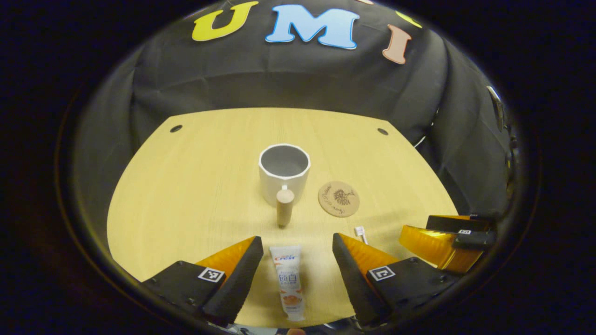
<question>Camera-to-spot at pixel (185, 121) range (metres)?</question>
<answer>0.479 m</answer>
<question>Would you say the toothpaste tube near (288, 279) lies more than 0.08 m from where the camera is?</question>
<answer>Yes</answer>
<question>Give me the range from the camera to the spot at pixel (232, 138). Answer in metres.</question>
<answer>0.419 m</answer>
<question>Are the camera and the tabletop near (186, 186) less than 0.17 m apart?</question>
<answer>No</answer>
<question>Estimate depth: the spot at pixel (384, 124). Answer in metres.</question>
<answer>0.678 m</answer>
